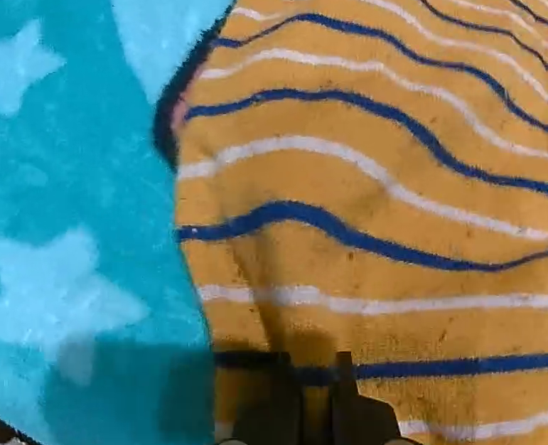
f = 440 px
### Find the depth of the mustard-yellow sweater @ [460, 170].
5.5 in

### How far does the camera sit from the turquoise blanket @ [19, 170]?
5.5 in

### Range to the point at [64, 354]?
4.6 in

